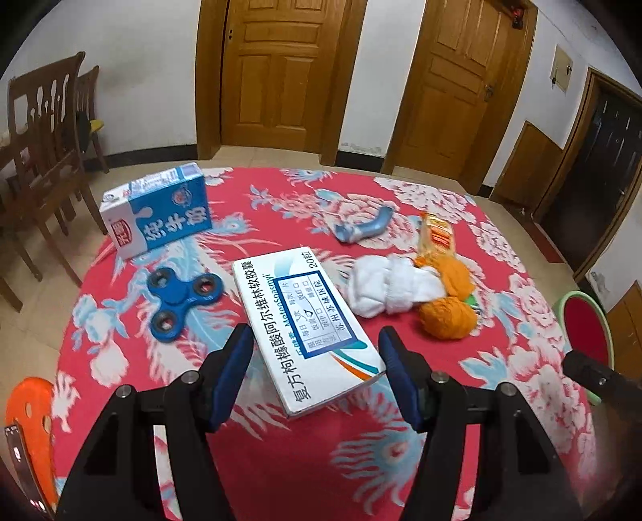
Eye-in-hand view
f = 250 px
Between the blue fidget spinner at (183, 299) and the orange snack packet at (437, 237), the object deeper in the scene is the orange snack packet.
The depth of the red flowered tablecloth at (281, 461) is 114 mm.
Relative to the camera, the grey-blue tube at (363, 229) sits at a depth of 256 mm.
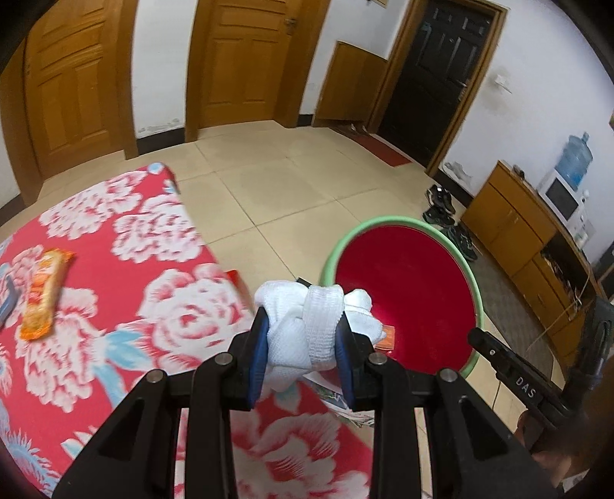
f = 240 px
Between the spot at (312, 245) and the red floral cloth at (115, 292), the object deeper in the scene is the spot at (312, 245).
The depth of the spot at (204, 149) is 1365 mm.
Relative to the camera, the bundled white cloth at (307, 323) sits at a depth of 105 mm.
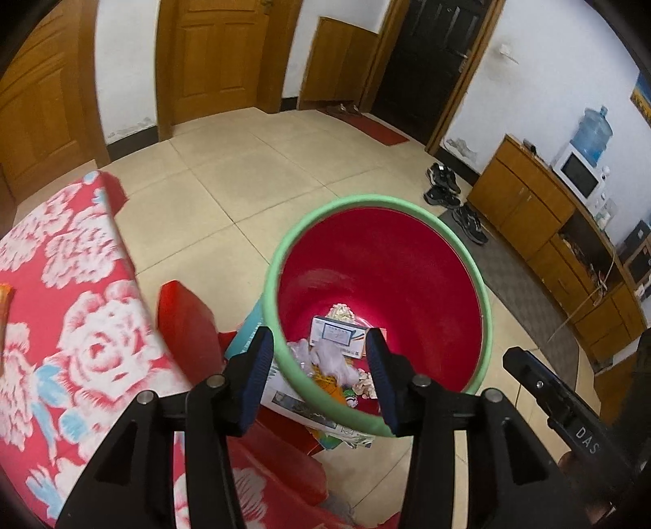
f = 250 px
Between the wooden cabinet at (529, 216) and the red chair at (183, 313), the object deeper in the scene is the wooden cabinet.
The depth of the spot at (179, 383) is 119 mm.
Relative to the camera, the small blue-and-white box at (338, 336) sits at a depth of 385 mm.
